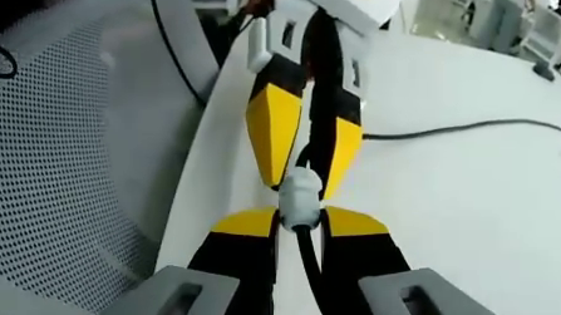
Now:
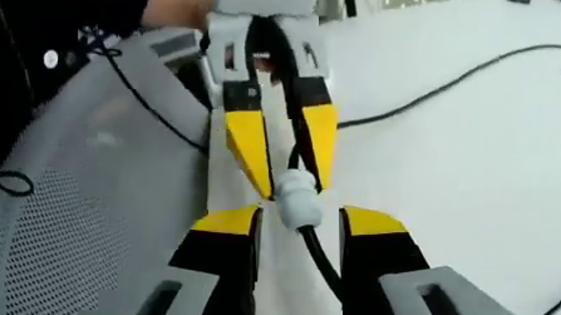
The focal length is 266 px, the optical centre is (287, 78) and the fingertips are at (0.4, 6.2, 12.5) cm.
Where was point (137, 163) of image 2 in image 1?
[133, 93]
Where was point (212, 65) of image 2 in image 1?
[270, 34]
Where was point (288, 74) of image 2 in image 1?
[328, 78]
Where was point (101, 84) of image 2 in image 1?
[125, 1]
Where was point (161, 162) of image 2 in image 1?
[157, 100]
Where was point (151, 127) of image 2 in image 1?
[162, 61]
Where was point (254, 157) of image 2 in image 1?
[280, 142]
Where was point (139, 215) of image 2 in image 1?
[117, 145]
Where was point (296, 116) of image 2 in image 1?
[326, 120]
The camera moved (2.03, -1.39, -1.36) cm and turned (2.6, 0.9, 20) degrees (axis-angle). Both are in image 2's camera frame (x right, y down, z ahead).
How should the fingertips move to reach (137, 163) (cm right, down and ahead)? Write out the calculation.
Match in image 1: (133, 93)
Lens distortion: too large to triangulate
Estimated depth ≈ 22.3 cm
Right of the camera ≈ -14.8 cm
Down from the camera ≈ 8.5 cm
From the fingertips = (right, down, depth) - fingertips = (-14.8, 8.5, 22.3) - (0.4, 6.2, 12.5) = (-15.2, 2.3, 9.8) cm
Would closing now pinch that exact spot? no
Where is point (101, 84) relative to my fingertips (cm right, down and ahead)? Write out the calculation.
Match in image 1: (125, 1)
Lens distortion: too large to triangulate
Estimated depth ≈ 23.9 cm
Right of the camera ≈ -20.4 cm
Down from the camera ≈ 0.7 cm
From the fingertips = (right, down, depth) - fingertips = (-20.4, 0.7, 23.9) - (0.4, 6.2, 12.5) = (-20.8, -5.5, 11.4) cm
Would closing now pinch that exact spot? no
